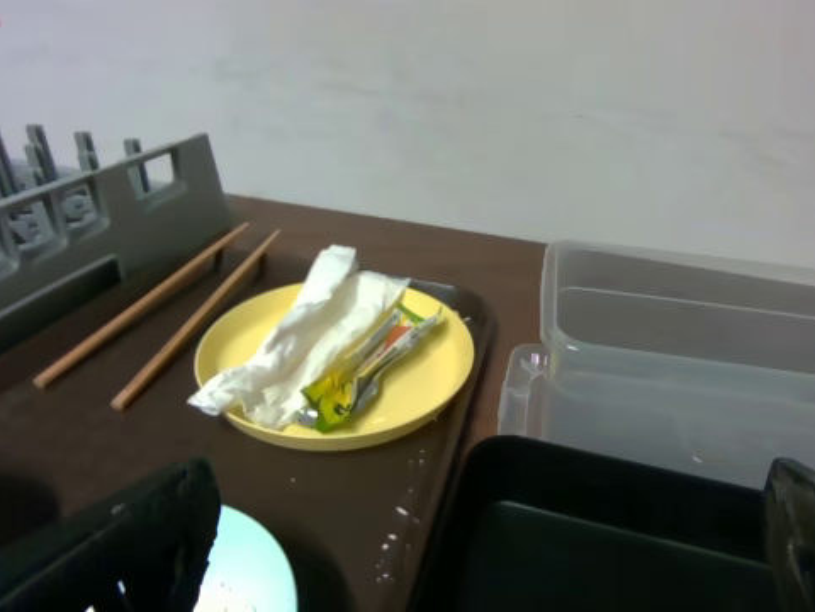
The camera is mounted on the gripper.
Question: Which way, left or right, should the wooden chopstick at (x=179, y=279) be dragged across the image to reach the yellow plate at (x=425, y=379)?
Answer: right

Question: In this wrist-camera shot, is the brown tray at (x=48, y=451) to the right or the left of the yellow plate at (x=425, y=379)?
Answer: left

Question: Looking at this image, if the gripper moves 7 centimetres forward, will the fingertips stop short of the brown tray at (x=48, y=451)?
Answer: yes

